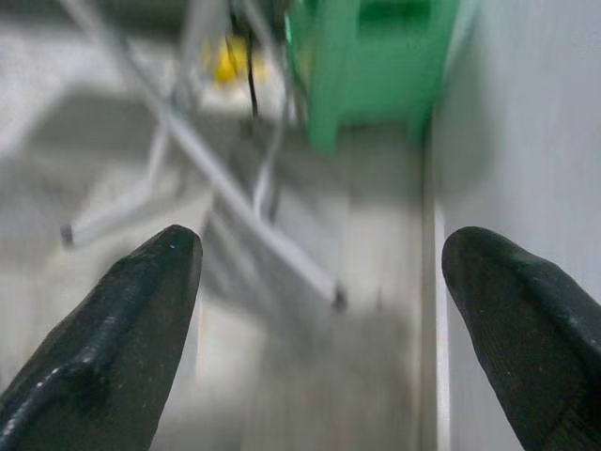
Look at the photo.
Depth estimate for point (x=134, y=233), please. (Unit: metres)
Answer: 0.846
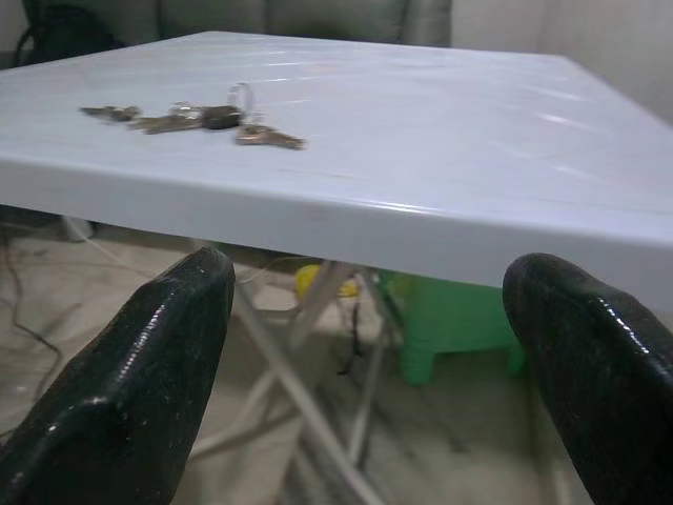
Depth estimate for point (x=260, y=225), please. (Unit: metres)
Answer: 0.267
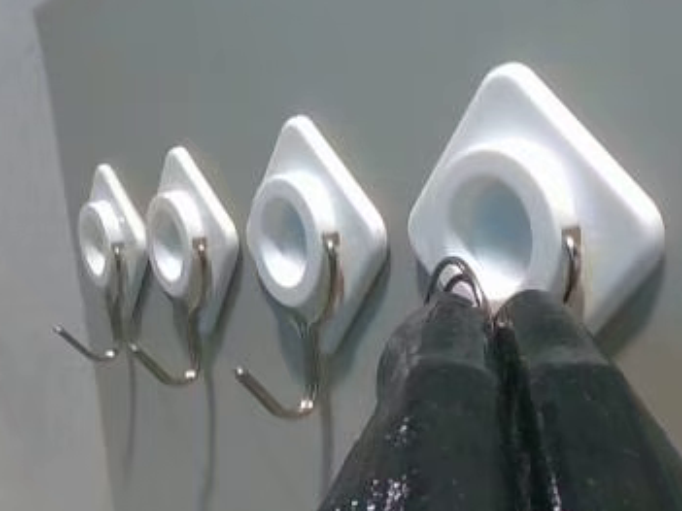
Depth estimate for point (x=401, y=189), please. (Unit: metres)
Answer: 0.149
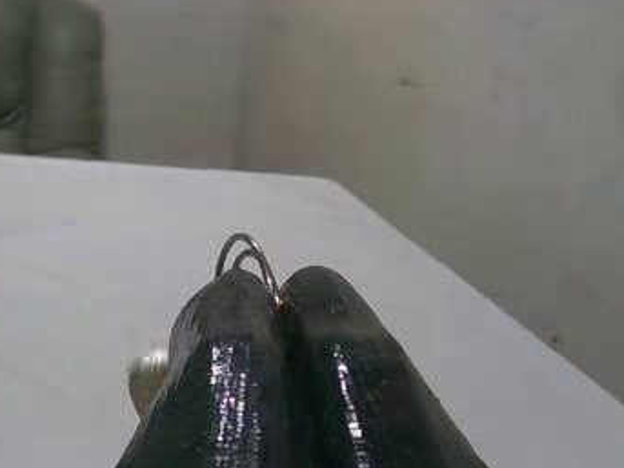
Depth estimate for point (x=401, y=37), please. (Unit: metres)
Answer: 1.011
